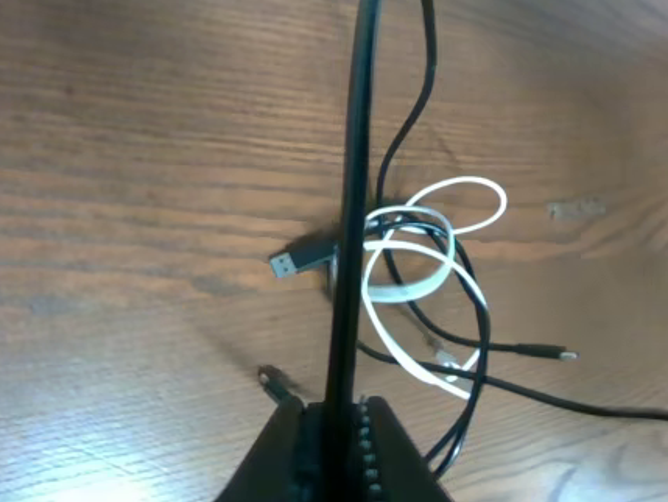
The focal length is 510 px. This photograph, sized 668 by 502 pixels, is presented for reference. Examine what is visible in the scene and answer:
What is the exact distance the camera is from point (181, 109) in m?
0.28

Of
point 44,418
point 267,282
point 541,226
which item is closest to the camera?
point 44,418

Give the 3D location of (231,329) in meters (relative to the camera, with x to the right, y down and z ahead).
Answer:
(-0.059, 0.045, 0.292)

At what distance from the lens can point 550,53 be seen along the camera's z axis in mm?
448

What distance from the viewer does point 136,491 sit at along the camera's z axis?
10.33 inches

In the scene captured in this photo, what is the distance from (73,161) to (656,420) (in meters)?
0.57

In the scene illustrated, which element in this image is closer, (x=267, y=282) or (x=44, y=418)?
(x=44, y=418)

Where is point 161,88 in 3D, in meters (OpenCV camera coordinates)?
(-0.095, -0.090, 0.277)

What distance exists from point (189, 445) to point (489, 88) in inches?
13.37

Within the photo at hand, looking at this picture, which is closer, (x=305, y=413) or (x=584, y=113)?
(x=305, y=413)

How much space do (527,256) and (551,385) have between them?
0.373 ft

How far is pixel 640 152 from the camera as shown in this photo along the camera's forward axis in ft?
1.69

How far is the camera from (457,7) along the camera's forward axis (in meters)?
0.39

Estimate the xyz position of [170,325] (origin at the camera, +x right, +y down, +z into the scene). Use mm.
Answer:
(-89, 40, 275)

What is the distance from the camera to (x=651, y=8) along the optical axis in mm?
540

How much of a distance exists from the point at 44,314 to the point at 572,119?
0.44 metres

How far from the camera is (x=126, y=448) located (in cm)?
26.1

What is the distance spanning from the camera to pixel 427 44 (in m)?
0.38

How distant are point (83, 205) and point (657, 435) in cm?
56.3

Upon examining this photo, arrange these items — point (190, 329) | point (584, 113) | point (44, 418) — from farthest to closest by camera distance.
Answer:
point (584, 113), point (190, 329), point (44, 418)

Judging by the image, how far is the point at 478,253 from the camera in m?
0.39

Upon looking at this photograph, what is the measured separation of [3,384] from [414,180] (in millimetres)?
273

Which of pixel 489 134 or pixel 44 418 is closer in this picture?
pixel 44 418
